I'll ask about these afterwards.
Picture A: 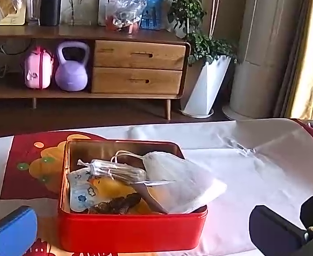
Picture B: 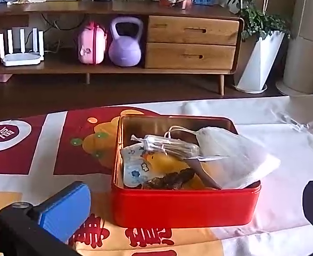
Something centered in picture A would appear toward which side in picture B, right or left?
right
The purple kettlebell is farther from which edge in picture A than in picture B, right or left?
right
